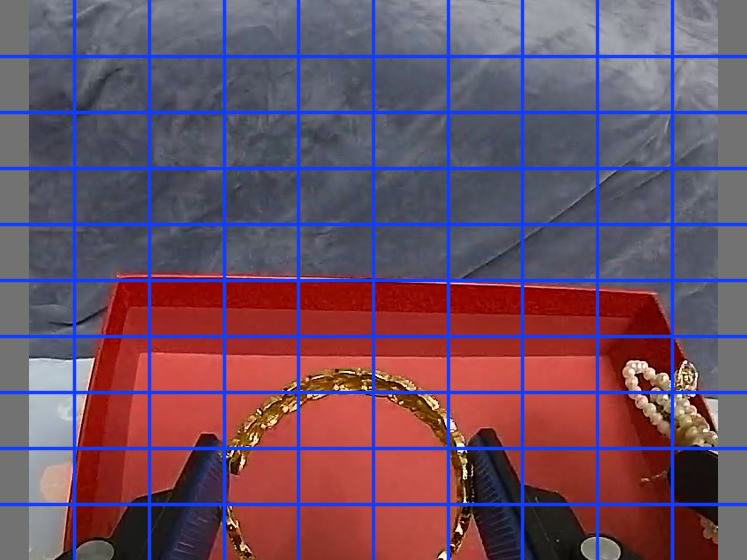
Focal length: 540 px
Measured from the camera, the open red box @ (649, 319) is 23.9 centimetres away.
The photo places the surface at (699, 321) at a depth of 72.8 centimetres.
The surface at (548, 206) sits 63.6 centimetres from the camera.
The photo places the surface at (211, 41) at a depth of 51.3 centimetres.
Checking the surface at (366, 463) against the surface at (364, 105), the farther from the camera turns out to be the surface at (364, 105).
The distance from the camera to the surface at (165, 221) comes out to 61.5 centimetres.
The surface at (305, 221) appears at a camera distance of 62.4 centimetres.
